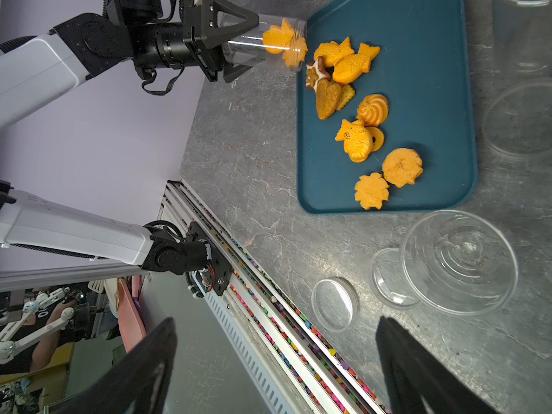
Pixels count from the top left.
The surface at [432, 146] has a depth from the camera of 10.2 inches.
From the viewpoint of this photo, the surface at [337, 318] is 12.9 inches away.
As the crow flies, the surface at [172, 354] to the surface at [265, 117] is 16.5 inches.
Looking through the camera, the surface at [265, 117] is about 17.9 inches away.
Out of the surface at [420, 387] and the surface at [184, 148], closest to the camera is the surface at [420, 387].
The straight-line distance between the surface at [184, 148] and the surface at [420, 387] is 29.6 inches.
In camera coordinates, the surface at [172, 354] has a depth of 3.9 inches.
